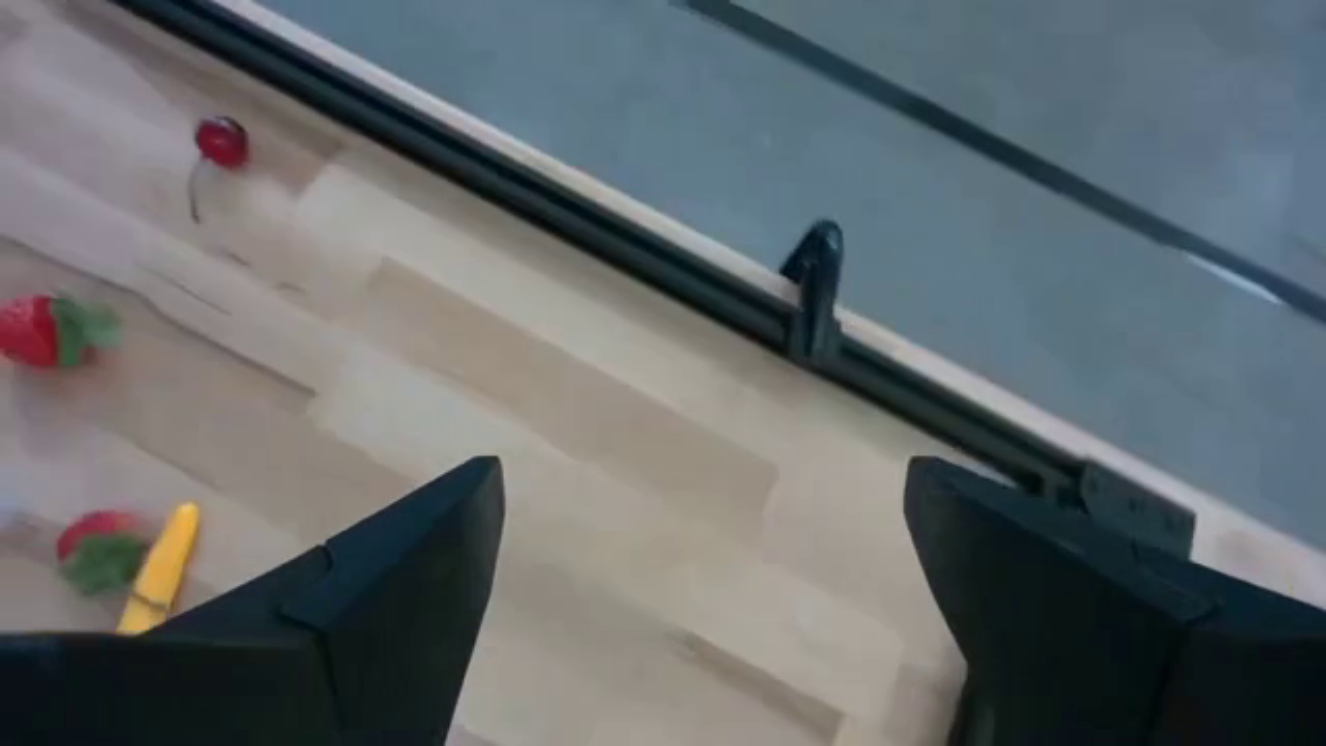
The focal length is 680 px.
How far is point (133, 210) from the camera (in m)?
0.327
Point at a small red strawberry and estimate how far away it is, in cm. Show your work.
Location: (52, 330)
Edges: (59, 297), (59, 365)
Span in pixels = 365 - 297 = 68 px
Real span: about 3.0 cm
Depth = focal length * real span / span in pixels = 680 * 3.0 / 68 = 30.0 cm
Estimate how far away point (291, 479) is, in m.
0.297
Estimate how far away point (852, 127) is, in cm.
155.5
